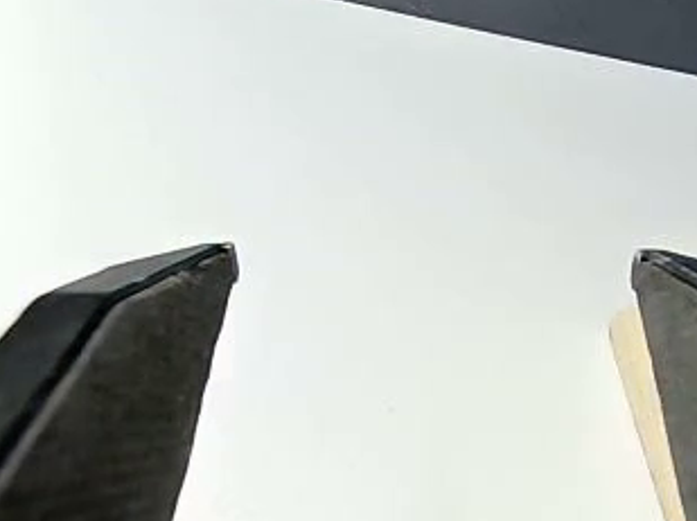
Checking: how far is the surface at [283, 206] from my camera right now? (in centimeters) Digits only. 27.6
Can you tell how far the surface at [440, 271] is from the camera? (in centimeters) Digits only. 26.8
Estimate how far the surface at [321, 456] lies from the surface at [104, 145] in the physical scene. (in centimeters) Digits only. 15.1
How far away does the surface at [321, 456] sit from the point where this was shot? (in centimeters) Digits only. 20.8
